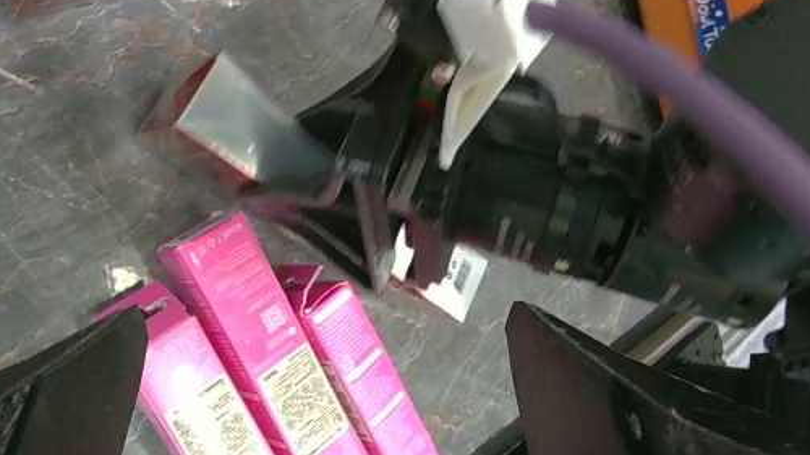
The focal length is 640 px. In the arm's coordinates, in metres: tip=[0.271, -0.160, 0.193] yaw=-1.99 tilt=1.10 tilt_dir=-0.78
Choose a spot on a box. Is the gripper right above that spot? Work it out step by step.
Box: at (219, 267)
Spot straight below the gripper: (111, 312)
Gap right in the image ~ 0.040 m
Gap up in the image ~ 0.020 m
Image right, in the arm's axes = (cos(yaw), sin(yaw)) = (cos(-1.99), sin(-1.99)) = (-0.407, -0.913)
Image up, in the arm's axes = (-sin(yaw), cos(yaw)) = (0.913, -0.407)
Move = gap right * image right + gap up * image up = 0.040 * (-0.407, -0.913) + 0.020 * (0.913, -0.407) = (0.002, -0.045) m
Goal = tip + move = (0.271, -0.160) + (0.002, -0.045) = (0.273, -0.205) m
Distance to move = sqrt(0.002**2 + (-0.045)**2) = 0.045 m
Lined up (within 0.02 m)? 0.045 >= 0.02, so no
